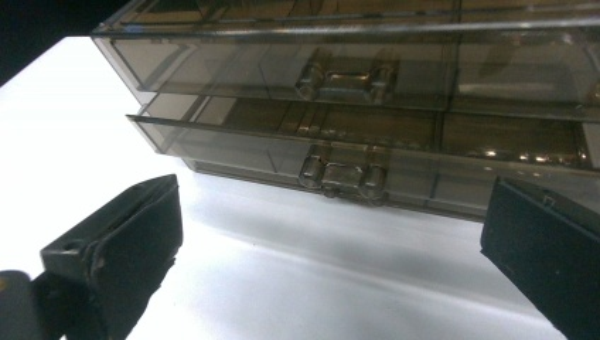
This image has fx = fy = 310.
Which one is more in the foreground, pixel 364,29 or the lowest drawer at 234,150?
pixel 364,29
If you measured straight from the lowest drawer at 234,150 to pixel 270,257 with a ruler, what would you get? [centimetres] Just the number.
6.1
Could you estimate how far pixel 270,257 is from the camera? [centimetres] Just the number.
16.7
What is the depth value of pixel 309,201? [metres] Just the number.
0.183
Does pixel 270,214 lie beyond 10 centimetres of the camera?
Yes
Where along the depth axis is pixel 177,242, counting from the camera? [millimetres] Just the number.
84
